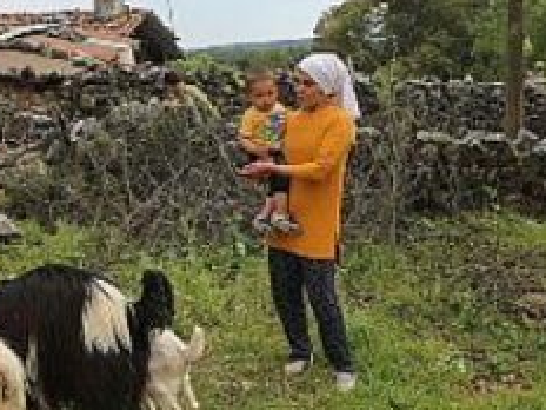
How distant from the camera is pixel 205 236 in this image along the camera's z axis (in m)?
8.00

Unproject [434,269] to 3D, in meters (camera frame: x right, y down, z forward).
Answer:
(1.24, 0.50, 7.47)

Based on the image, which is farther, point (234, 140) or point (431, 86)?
point (431, 86)

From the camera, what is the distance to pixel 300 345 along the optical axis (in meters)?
5.25

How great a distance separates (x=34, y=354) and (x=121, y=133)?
5.85m

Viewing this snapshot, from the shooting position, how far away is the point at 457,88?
17194 millimetres

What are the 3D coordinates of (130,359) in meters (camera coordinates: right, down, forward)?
(-0.55, 0.59, 3.62)

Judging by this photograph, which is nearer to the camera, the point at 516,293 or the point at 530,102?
the point at 516,293

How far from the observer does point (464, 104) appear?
16620mm

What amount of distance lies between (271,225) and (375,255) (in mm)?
2960

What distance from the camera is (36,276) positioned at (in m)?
3.67

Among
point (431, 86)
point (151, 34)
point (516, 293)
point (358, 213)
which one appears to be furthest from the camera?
point (151, 34)

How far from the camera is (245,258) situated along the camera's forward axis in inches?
297

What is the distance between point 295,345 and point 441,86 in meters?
12.1

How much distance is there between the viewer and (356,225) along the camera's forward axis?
8.19 meters

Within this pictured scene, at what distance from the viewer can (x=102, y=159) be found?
29.4 feet

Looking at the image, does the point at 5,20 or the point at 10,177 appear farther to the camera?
the point at 5,20

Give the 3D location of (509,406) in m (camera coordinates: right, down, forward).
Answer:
(1.21, 1.04, 5.00)

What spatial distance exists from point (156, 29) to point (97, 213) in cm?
1172

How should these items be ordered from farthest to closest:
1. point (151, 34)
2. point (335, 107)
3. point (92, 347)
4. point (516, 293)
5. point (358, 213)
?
point (151, 34)
point (358, 213)
point (516, 293)
point (335, 107)
point (92, 347)

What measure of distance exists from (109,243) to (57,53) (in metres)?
7.45

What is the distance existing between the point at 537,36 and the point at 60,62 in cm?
678

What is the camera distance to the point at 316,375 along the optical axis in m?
5.20
